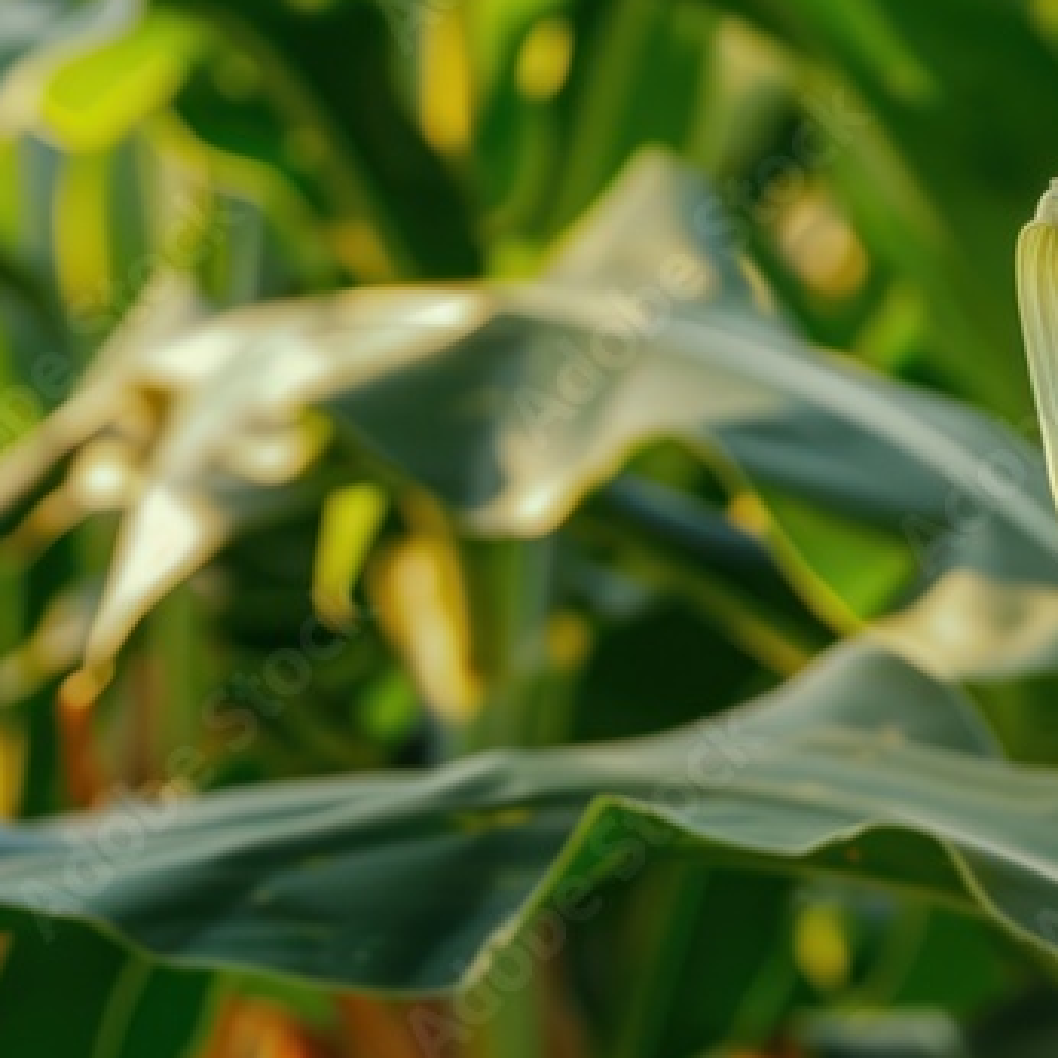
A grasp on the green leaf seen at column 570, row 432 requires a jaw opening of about 79 millimeters.
